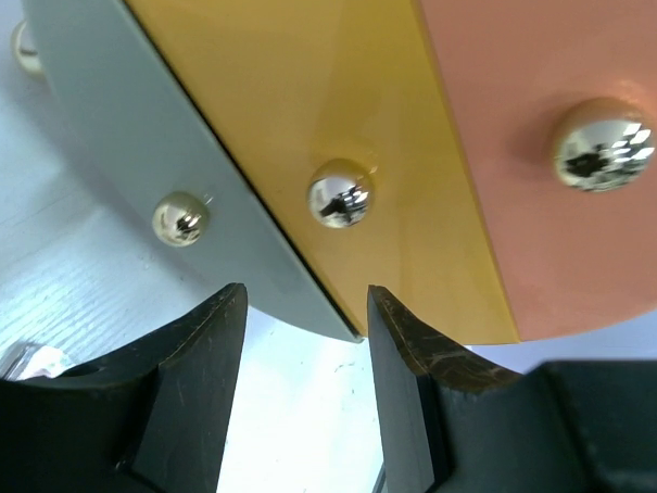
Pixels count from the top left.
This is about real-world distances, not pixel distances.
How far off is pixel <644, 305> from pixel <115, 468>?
Around 16.0 centimetres.
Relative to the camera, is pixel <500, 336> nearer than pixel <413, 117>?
nope
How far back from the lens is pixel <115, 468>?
6.2 centimetres from the camera.
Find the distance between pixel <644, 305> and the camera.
The depth is 14.3 centimetres.
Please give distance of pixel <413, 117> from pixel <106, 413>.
Around 10.1 centimetres, point to point.
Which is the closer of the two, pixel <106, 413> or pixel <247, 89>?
Pixel <106, 413> is the nearer one.
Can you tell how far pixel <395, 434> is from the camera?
Depth: 9.2 centimetres.
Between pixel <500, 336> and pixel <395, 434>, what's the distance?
10.4 centimetres
